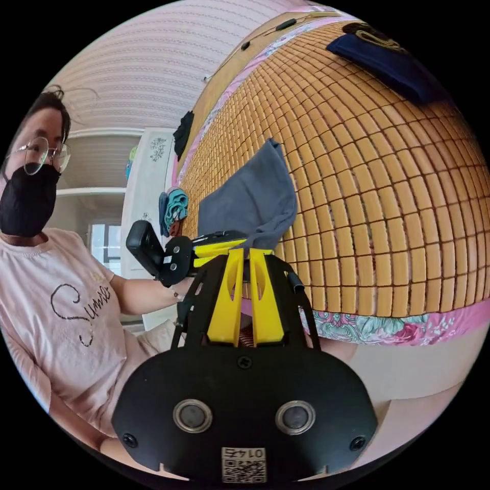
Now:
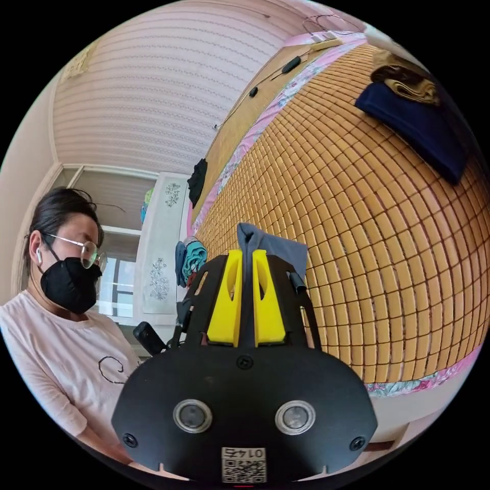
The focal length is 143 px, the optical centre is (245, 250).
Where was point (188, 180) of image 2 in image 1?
[174, 134]
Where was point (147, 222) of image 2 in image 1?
[132, 178]
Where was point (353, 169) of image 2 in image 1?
[319, 97]
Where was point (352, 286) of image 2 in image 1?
[312, 196]
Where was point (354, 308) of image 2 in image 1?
[315, 220]
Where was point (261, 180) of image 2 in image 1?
[237, 118]
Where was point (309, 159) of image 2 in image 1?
[281, 93]
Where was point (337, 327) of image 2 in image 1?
[298, 244]
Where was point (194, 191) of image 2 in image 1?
[180, 143]
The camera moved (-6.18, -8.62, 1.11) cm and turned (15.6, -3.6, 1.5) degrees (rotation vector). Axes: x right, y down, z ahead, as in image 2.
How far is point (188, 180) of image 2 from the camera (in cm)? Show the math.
Match in image 1: (174, 134)
Lens distortion: too large to triangulate
Estimated depth ≈ 151.4 cm
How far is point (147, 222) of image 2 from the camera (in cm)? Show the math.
Match in image 1: (132, 178)
Lens distortion: too large to triangulate
Estimated depth ≈ 133.5 cm
